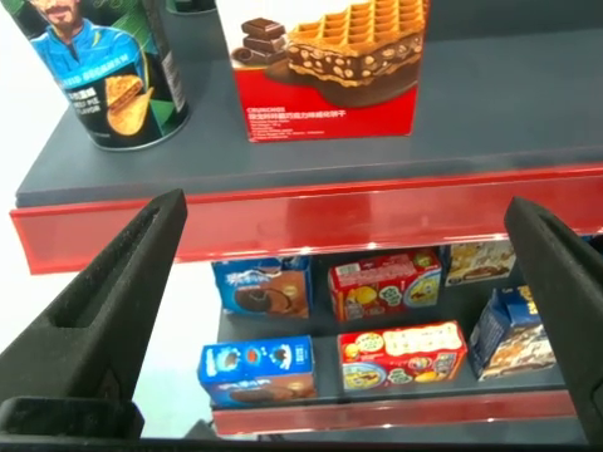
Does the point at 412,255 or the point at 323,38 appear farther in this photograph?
the point at 412,255

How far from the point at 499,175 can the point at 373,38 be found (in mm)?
95

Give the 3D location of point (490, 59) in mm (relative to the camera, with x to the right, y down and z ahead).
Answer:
(131, -115, 280)

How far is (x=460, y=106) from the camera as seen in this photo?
24.5 cm

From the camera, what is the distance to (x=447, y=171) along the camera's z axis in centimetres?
21.4

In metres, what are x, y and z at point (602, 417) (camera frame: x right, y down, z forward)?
(0.061, 0.039, 0.081)

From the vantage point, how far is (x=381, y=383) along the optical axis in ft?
1.56

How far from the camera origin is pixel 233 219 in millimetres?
217

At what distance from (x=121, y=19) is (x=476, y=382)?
19.93 inches

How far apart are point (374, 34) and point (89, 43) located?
5.18 inches

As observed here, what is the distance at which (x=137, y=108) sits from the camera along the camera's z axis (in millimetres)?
220

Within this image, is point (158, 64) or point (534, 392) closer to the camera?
point (158, 64)

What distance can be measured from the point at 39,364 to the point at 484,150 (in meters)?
0.21

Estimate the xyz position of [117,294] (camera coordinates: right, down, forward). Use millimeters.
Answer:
(-38, 14, 86)

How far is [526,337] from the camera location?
1.387 ft

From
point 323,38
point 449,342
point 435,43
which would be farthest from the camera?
point 449,342

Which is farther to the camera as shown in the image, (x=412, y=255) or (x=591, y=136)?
(x=412, y=255)

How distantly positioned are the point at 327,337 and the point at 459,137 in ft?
1.22

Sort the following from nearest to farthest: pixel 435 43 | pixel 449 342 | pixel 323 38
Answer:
pixel 323 38
pixel 435 43
pixel 449 342

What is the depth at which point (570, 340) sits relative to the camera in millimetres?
92

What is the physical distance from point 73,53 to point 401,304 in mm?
452

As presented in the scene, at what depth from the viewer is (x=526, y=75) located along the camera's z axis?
265 millimetres

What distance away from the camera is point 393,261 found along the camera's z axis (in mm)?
507
